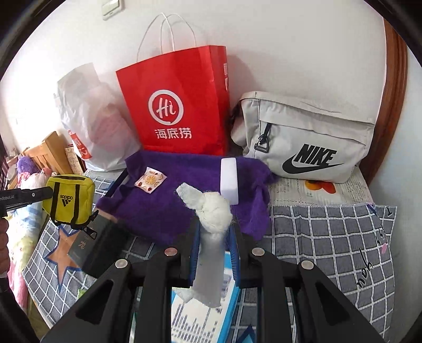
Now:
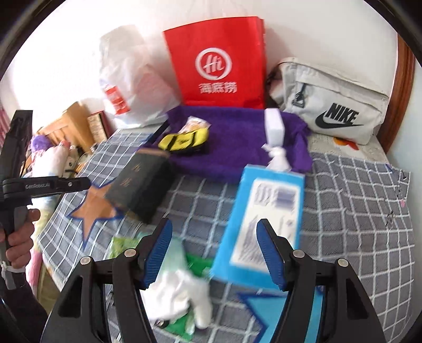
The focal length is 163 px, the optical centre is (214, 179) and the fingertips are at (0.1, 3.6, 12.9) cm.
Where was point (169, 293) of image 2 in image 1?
out of view
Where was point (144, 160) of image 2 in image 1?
[96, 223]
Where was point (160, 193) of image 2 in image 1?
[115, 252]
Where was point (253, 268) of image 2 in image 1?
out of view
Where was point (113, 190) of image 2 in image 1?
[72, 251]
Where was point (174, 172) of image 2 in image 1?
[127, 231]
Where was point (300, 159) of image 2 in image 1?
[254, 221]
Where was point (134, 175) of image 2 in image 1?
[88, 239]
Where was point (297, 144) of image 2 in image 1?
[255, 201]
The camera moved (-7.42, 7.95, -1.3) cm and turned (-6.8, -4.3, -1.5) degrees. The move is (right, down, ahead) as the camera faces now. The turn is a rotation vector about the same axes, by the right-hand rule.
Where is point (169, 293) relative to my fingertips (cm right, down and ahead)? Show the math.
In image 1: out of view, so can't triangulate
Depth by eye ≈ 14.4 cm
Right of the camera ≈ -5.1 cm
Down from the camera ≈ 12.6 cm
Offset = (right, down, depth) − fingertips = (-5.1, 12.6, 14.4) − (0.1, 3.6, 12.9) = (-5.2, 9.0, 1.5) cm
If I closed now, would that point be between the fingertips? no
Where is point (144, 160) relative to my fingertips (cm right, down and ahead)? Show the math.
In image 1: (96, 223)
Lens distortion: too large to triangulate
Depth by eye ≈ 26.9 cm
Right of the camera ≈ -12.4 cm
Down from the camera ≈ -3.4 cm
Offset = (right, down, depth) − fingertips = (-12.4, -3.4, 26.9) − (0.1, 3.6, 12.9) = (-12.5, -7.0, 14.0) cm
If I closed now, would that point be between the fingertips? no
